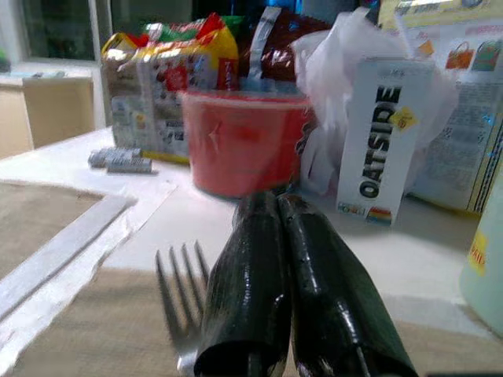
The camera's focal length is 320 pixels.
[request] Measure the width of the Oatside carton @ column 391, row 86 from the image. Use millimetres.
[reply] To grasp the Oatside carton @ column 391, row 86, the gripper must open about 44 mm.
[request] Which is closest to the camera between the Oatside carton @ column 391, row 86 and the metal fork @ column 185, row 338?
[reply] For the Oatside carton @ column 391, row 86 versus the metal fork @ column 185, row 338, closer to the camera is the metal fork.
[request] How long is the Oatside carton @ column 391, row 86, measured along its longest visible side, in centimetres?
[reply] Lengthwise, the Oatside carton @ column 391, row 86 comes in at around 11.5 cm.
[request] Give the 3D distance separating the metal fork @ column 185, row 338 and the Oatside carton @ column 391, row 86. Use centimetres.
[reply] The metal fork @ column 185, row 338 and the Oatside carton @ column 391, row 86 are 18.8 cm apart.
